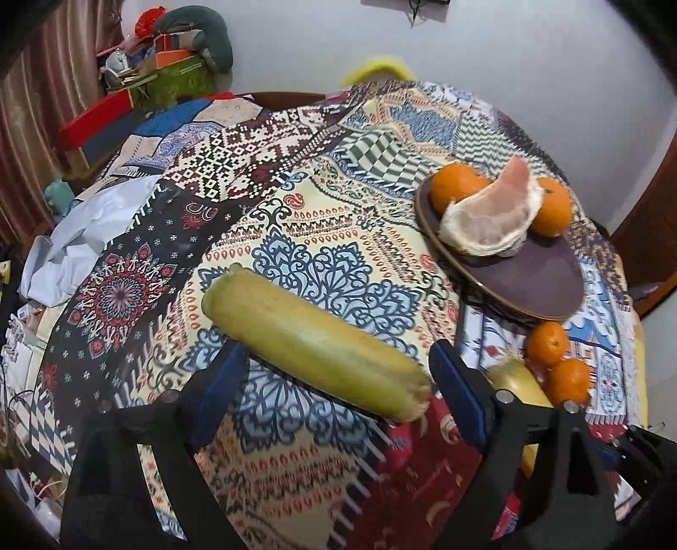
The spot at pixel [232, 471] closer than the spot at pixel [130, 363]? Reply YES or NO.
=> YES.
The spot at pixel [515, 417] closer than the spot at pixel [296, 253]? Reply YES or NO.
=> YES.
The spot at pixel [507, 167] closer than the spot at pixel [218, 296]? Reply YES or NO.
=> NO.
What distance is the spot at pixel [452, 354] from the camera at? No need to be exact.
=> 0.10m.
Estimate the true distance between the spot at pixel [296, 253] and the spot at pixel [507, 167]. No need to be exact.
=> 0.18m.
